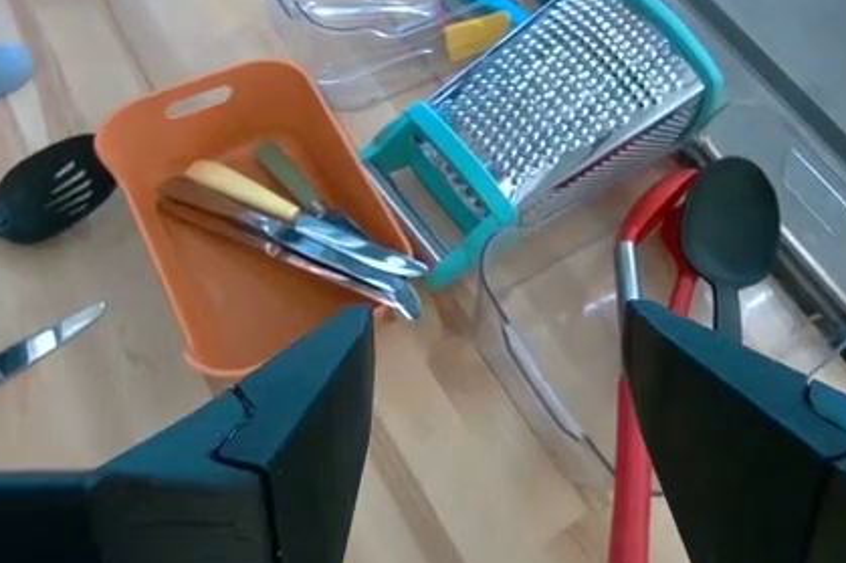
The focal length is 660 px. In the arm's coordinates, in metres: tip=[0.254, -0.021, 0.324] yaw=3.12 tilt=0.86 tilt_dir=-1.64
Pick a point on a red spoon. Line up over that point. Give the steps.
Red spoon: pixel (630, 489)
Where the gripper would land: (434, 511)
Offset right in the picture ≈ 0.086 m
Offset up in the picture ≈ 0.001 m
Picture right, in the arm's axes = (cos(yaw), sin(yaw)) = (cos(3.12), sin(3.12)) = (-1.000, 0.022)
Picture up, in the arm's axes = (-sin(yaw), cos(yaw)) = (-0.022, -1.000)
Move = offset right * picture right + offset up * picture up = 0.086 * (-1.000, 0.022) + 0.001 * (-0.022, -1.000) = (-0.086, 0.001) m
Goal = tip + move = (0.254, -0.021) + (-0.086, 0.001) = (0.168, -0.020) m
Length of the move = sqrt((-0.086)^2 + 0.001^2) = 0.086 m
Lined up before the move (within 0.02 m)? 0.086 >= 0.02, so no
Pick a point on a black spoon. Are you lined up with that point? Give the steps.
Black spoon: pixel (725, 229)
Where the gripper would land: (434, 511)
Offset right in the picture ≈ 0.199 m
Offset up in the picture ≈ 0.180 m
Picture right, in the arm's axes = (cos(yaw), sin(yaw)) = (cos(3.12), sin(3.12)) = (-1.000, 0.022)
Picture up, in the arm's axes = (-sin(yaw), cos(yaw)) = (-0.022, -1.000)
Move = offset right * picture right + offset up * picture up = 0.199 * (-1.000, 0.022) + 0.180 * (-0.022, -1.000) = (-0.203, -0.176) m
Goal = tip + move = (0.254, -0.021) + (-0.203, -0.176) = (0.051, -0.197) m
Length of the move = sqrt((-0.203)^2 + (-0.176)^2) = 0.269 m
Lined up (within 0.02 m)? 0.269 >= 0.02, so no
